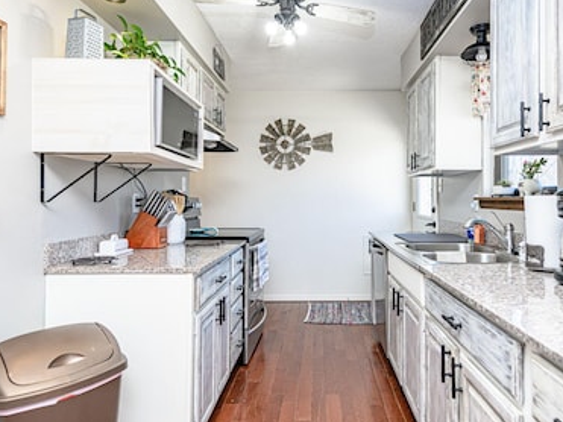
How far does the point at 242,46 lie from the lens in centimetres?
375

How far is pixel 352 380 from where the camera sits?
272cm

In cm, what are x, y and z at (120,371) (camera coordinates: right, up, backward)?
(-54, -56, -156)

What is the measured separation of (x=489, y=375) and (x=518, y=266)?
851mm

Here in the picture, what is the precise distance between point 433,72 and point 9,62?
2.43 meters

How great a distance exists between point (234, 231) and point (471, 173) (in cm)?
201

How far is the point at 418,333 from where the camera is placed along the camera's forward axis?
76.1 inches

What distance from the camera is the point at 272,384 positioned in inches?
108

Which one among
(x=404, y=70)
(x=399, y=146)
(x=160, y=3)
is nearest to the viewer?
(x=160, y=3)

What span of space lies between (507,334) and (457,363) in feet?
1.39

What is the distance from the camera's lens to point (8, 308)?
1757mm

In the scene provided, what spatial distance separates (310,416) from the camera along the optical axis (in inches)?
90.1

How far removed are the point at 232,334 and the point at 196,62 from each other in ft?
6.27

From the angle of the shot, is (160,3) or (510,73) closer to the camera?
(510,73)

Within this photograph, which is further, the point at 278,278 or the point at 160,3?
the point at 278,278

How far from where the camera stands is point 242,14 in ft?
10.2

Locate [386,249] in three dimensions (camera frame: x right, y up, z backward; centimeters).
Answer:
(74, -27, -283)

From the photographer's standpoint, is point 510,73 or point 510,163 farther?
point 510,163

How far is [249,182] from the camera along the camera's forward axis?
5085mm

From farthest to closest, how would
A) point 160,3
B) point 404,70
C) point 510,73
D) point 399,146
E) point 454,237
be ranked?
1. point 399,146
2. point 404,70
3. point 454,237
4. point 160,3
5. point 510,73

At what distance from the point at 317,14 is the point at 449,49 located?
3.15 ft

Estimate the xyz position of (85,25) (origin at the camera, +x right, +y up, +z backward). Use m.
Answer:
(-0.81, 0.79, -1.96)

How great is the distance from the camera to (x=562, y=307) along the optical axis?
1.03m
